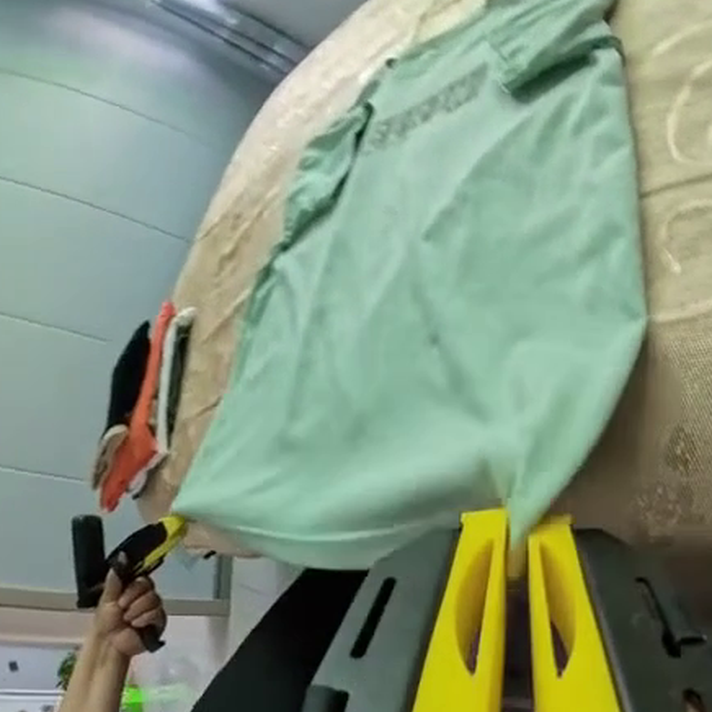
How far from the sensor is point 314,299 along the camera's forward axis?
1.680 feet

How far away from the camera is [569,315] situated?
0.230 m

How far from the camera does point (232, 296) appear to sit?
2.884ft

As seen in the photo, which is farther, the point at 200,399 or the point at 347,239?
the point at 200,399

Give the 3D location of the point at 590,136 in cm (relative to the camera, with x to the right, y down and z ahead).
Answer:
(13.9, -16.2, 28.2)

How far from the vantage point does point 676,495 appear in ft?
0.506

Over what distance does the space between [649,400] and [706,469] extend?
0.042 m

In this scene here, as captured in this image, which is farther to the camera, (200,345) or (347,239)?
(200,345)

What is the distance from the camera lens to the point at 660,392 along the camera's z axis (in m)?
0.173

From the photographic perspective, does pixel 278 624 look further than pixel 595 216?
Yes

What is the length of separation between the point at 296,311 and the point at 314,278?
0.042 m

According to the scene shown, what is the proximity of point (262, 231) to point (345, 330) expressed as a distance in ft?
1.736

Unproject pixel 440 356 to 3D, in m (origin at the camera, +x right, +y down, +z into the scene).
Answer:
(0.054, 0.000, 0.303)

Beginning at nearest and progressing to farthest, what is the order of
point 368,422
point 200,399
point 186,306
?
point 368,422
point 200,399
point 186,306

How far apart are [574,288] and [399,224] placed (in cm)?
23.5

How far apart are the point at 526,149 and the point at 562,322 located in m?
0.175

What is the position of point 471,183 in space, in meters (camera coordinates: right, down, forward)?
(0.081, -0.142, 0.367)

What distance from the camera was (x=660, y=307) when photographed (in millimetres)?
191

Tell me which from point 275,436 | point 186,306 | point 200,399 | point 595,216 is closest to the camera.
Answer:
point 595,216

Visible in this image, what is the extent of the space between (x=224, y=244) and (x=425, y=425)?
38.06 inches

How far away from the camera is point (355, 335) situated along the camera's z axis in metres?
0.409

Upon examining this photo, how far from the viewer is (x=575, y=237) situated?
25.2 centimetres

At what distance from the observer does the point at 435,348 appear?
0.311 m
